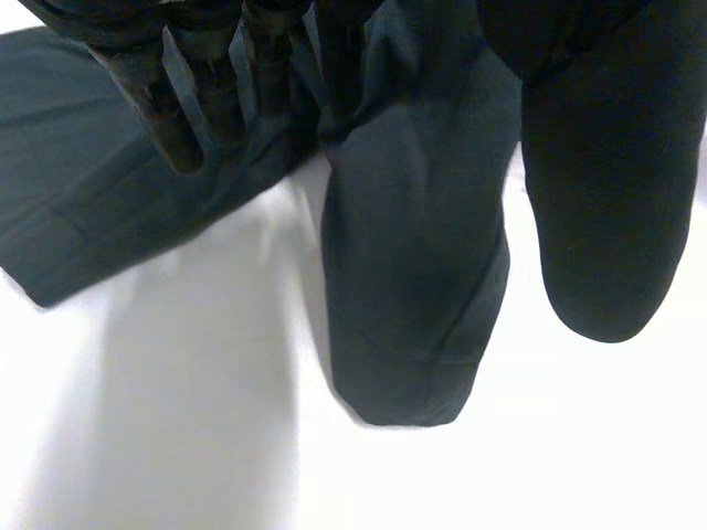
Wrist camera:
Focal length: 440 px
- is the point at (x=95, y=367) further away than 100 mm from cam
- Yes.
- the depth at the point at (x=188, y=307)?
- 226 mm.
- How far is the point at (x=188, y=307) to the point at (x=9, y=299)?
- 96 mm.
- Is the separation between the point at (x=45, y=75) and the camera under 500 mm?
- Yes.
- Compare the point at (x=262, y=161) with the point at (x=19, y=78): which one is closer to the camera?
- The point at (x=262, y=161).
